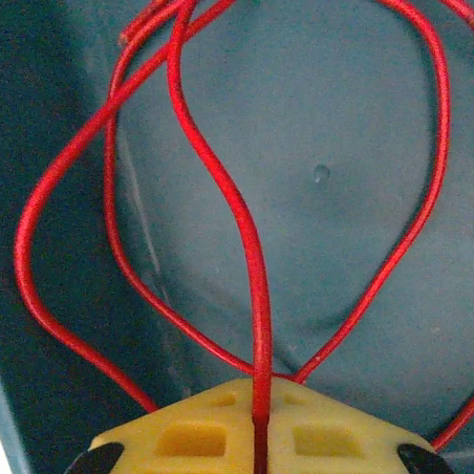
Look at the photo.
Expressed in the hand's own frame, the displacement to the teal bin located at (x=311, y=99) is 1.6 cm right, 5.7 cm up and 7.1 cm forward.
